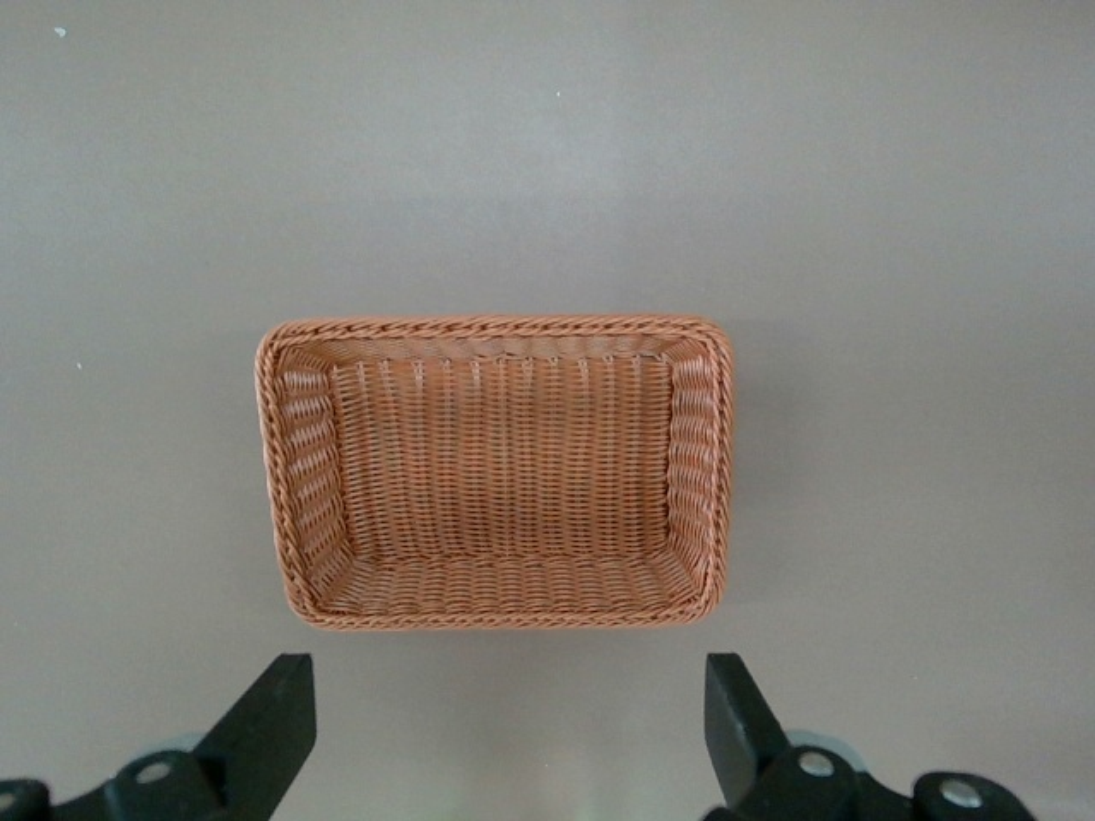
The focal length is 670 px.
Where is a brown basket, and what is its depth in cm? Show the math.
Pixel: (498, 334)
Edges: (266, 474), (728, 470)
Size in pixels = √((728 − 266)² + (474 − 470)²) = 462 px
Physical size ≈ 34.1 cm
Depth = focal length × physical size / size in pixels = 670 × 34.1 / 462 = 49.5 cm
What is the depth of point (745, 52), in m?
0.481
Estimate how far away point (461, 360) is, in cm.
52.5
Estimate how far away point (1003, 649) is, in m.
0.597
